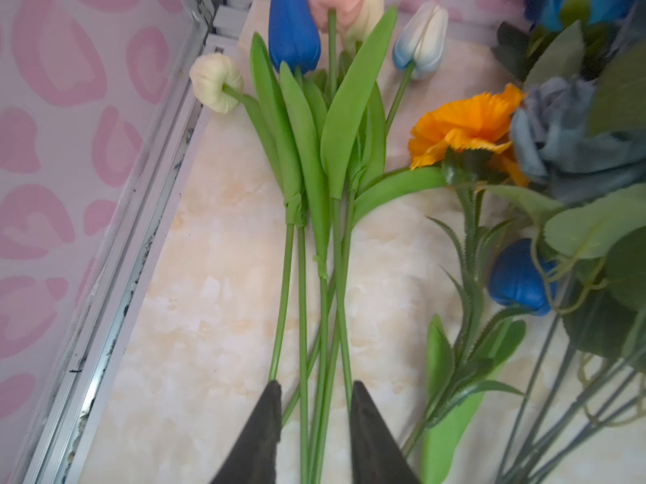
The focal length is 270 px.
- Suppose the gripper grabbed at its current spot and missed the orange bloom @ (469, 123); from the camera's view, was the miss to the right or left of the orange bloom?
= left
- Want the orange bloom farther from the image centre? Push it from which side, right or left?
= left
